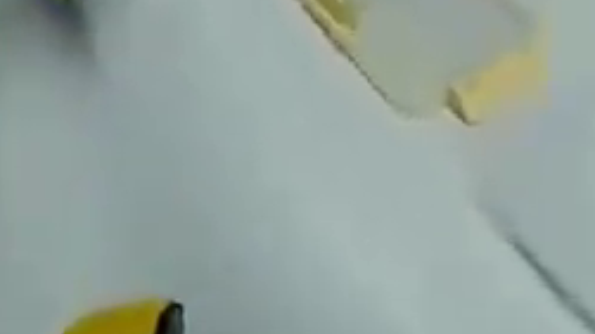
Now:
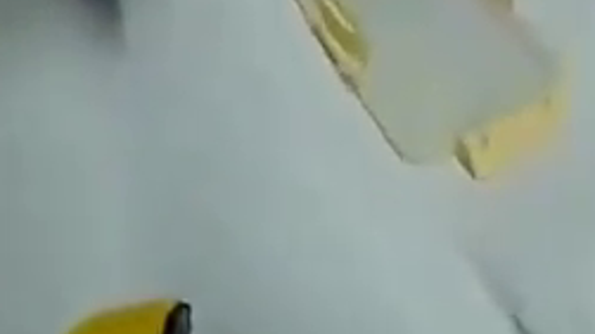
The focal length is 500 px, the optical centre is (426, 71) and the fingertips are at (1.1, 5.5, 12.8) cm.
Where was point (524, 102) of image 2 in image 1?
[506, 55]
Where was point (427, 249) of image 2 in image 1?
[428, 190]
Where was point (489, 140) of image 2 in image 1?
[477, 89]
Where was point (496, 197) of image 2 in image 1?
[488, 139]
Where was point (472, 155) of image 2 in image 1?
[463, 103]
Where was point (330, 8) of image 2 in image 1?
out of view
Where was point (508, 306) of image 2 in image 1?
[507, 231]
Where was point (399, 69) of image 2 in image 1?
[388, 34]
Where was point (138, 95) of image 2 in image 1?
[124, 94]
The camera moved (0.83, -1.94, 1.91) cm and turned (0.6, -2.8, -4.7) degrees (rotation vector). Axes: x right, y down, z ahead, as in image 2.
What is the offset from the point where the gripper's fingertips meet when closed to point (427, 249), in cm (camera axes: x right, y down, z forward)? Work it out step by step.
Match in image 1: (428, 190)
Lens distortion: too large to triangulate
Estimated depth ≈ 21.2 cm
Right of the camera ≈ 0.1 cm
Down from the camera ≈ 7.9 cm
Offset = (right, down, depth) − fingertips = (0.1, 7.9, 21.2) − (1.1, 5.5, 12.8) = (-1.0, 2.4, 8.4) cm
Would the fingertips close on that exact spot? no
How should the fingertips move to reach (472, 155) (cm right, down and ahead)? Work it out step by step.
Match in image 1: (463, 103)
Lens distortion: small
Without the rotation = (463, 103) rotated by (-0.6, 2.8, 4.7) degrees = (485, 112)
Shift in y = 112 − 155 = -43 px
Pixels from centre = 112 − 71 = 41 px
Depth = (focal length × move down − pixels from centre × move ahead) ÷ shift = (500 × (-1.94) − 41 × 1.91) ÷ (-43) = (-970 − 78.31) ÷ (-43) = -1048.31 ÷ (-43) = 24.4 cm
Right of the camera = (x − centre x) × depth ÷ focal length = (472 − 426) × 24.4 ÷ 500 = 2.2 cm
Down from the camera = (y − centre y) × depth ÷ focal length = (155 − 71) × 24.4 ÷ 500 = 4.1 cm
Offset = (right, down, depth) − fingertips = (2.2, 4.1, 24.4) − (1.1, 5.5, 12.8) = (1.1, -1.4, 11.6) cm
Would the fingertips close on that exact spot? no
